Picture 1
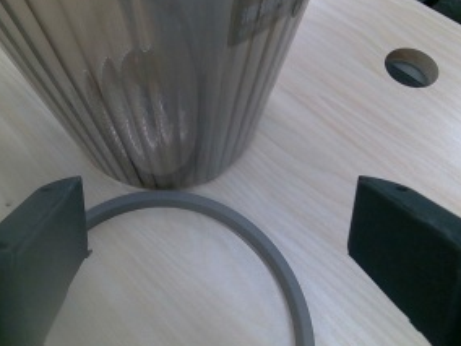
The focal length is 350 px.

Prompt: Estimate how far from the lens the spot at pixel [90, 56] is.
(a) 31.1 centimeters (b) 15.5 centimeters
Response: (b) 15.5 centimeters

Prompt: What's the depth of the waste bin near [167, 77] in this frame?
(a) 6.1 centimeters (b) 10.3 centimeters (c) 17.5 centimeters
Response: (c) 17.5 centimeters

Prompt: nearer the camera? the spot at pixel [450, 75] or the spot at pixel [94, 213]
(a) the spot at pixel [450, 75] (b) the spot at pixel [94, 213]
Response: (b) the spot at pixel [94, 213]

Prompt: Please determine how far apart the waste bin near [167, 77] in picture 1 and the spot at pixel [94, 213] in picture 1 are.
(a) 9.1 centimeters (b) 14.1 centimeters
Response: (b) 14.1 centimeters

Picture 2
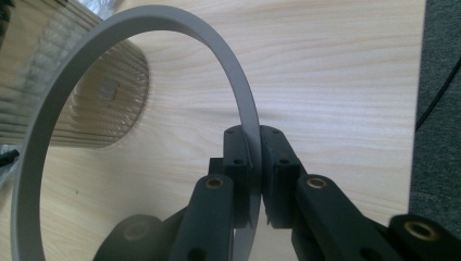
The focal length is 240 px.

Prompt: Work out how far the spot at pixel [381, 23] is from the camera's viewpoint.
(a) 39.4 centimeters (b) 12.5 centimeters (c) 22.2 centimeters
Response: (c) 22.2 centimeters

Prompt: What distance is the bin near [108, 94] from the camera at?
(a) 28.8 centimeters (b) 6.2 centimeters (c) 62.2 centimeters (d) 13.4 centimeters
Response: (a) 28.8 centimeters

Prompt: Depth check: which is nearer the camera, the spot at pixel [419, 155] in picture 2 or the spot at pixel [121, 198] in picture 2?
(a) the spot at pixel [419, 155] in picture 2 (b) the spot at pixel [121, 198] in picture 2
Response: (b) the spot at pixel [121, 198] in picture 2

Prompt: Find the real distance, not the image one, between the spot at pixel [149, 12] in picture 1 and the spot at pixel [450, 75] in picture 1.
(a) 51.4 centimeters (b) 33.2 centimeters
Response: (b) 33.2 centimeters

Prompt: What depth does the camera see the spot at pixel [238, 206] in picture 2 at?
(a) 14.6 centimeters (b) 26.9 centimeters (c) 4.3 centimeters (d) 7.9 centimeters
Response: (d) 7.9 centimeters

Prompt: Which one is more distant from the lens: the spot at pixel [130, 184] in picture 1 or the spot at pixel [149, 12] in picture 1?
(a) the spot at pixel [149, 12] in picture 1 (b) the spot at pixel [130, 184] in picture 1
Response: (b) the spot at pixel [130, 184] in picture 1

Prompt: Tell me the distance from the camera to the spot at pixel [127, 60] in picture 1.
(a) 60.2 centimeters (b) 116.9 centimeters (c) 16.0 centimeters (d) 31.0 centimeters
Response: (c) 16.0 centimeters

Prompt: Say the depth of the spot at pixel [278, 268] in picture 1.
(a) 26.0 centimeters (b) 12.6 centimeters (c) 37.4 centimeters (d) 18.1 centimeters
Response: (a) 26.0 centimeters

